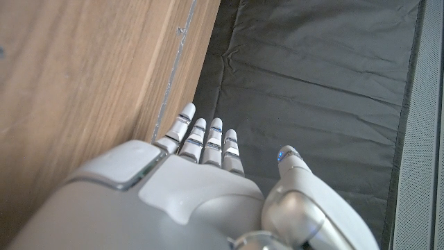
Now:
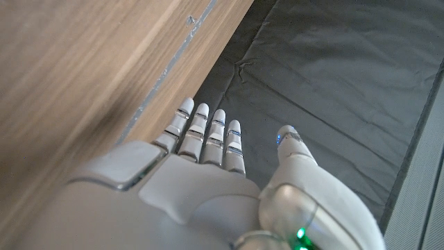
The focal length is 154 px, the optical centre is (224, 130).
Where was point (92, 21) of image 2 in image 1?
[116, 65]
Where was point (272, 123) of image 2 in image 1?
[272, 100]
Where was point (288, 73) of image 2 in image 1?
[274, 49]
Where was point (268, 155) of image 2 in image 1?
[275, 132]
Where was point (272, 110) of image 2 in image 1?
[268, 89]
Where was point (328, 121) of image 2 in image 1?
[323, 83]
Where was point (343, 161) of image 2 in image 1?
[347, 116]
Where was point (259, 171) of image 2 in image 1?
[271, 149]
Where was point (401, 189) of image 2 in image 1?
[406, 125]
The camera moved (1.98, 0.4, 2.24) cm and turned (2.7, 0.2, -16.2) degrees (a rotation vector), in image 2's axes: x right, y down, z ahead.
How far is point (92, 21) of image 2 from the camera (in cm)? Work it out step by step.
In image 1: (116, 65)
Lens distortion: small, but non-square pixels can throw off triangulation
Depth ≈ 11.1 cm
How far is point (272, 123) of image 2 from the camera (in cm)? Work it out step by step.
In image 1: (272, 100)
Lens distortion: small
Corrected for the turn = (272, 100) rotated by (-2.7, -0.2, 16.2) degrees = (277, 122)
Parallax in x = 277 - 272 = 5 px, too small to triangulate
Depth ≈ 58.1 cm
